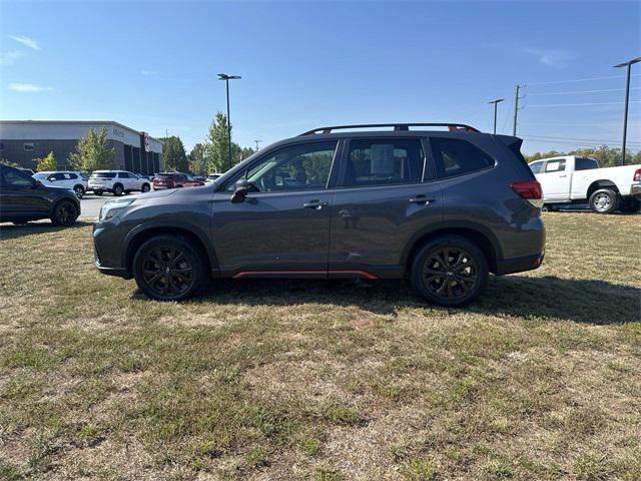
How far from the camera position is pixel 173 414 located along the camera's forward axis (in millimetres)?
2561

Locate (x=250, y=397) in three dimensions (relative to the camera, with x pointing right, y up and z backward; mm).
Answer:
(-458, -1032, -2754)

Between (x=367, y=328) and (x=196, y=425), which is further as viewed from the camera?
(x=367, y=328)

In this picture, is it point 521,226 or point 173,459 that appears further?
point 521,226

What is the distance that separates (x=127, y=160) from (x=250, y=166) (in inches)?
2737

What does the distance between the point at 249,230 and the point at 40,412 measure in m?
2.41

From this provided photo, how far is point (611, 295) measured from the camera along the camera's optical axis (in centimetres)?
493

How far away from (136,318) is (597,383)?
398 cm

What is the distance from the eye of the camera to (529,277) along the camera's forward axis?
571cm

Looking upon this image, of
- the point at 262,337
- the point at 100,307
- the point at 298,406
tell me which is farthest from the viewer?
the point at 100,307

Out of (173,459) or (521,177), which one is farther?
(521,177)

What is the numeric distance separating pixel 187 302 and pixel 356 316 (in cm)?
187

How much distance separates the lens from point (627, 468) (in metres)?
2.10

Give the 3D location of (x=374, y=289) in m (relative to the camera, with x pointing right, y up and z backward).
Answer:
(0.65, -0.59, -5.11)

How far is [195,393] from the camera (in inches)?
110

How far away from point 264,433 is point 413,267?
258cm

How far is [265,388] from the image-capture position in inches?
113

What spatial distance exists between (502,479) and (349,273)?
8.66 ft

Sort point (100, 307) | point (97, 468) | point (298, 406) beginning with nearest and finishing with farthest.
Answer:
1. point (97, 468)
2. point (298, 406)
3. point (100, 307)

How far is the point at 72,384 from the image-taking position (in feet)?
9.60

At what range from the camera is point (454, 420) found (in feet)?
8.23

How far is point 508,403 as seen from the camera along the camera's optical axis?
2684 mm

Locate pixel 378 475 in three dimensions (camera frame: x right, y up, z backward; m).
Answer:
(0.29, -1.17, -2.09)
